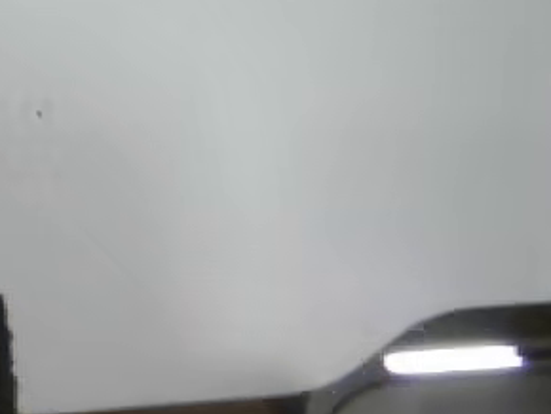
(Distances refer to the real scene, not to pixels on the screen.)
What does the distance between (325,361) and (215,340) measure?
0.033 m

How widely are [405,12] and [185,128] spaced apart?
7.4 centimetres

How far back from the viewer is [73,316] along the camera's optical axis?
290 mm

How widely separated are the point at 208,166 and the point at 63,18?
0.196ft

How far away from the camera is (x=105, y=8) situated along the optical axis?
286mm

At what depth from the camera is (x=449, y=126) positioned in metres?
0.292

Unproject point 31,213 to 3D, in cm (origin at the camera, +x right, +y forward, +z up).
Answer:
(-7.0, 28.8, -0.2)

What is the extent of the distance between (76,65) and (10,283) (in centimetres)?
6.6

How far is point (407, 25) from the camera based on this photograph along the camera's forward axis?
290mm

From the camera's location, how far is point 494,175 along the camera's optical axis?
294 millimetres

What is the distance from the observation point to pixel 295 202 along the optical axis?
291 millimetres

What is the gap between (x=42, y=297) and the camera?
289mm

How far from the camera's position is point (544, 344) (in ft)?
0.962

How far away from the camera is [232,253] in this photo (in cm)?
29.1

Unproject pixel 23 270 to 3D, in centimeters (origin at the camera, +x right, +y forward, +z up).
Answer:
(-7.3, 28.9, -1.8)

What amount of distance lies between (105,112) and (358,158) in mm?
75

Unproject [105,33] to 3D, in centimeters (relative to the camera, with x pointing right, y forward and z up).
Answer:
(-5.0, 28.6, 5.1)

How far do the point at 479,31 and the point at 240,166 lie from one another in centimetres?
8.3
